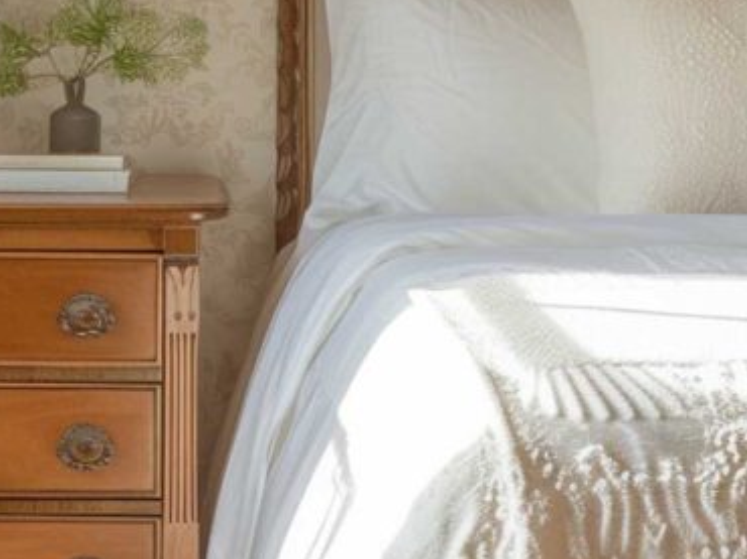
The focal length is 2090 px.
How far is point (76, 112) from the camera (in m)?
2.988
